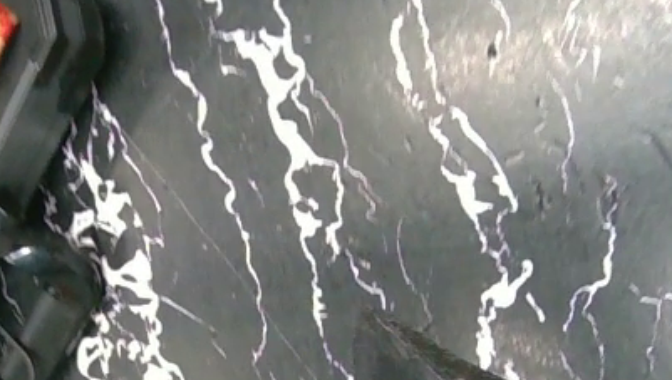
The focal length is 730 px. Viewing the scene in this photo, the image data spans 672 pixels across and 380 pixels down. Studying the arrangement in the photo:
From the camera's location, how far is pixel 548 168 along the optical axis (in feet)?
0.921

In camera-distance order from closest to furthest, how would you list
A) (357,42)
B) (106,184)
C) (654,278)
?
(654,278) → (357,42) → (106,184)

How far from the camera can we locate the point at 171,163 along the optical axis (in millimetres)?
323

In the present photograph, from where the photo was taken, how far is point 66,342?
0.332m

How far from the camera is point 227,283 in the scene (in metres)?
0.320

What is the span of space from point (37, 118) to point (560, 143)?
0.207 metres

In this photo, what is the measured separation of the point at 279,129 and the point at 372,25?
0.181 ft

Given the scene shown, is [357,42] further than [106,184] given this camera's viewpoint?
No

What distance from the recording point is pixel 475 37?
0.284m

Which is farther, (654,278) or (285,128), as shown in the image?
(285,128)

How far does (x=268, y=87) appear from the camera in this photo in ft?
1.007

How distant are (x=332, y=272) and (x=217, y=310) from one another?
58mm

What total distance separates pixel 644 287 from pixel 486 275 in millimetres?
52

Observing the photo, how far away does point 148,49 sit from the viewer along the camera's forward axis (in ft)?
1.053

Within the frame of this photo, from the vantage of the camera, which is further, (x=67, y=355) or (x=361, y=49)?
(x=67, y=355)

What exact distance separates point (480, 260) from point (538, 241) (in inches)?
0.85

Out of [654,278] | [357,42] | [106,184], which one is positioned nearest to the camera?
[654,278]

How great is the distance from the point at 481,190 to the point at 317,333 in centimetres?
9.0

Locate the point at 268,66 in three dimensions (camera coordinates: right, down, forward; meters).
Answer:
(-0.029, -0.051, 0.306)

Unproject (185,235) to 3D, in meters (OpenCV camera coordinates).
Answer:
(-0.069, 0.020, 0.324)

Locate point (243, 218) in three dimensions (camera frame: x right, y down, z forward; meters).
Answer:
(-0.041, 0.012, 0.315)

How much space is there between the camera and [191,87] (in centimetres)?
31.7

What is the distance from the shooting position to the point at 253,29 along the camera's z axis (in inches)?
12.07
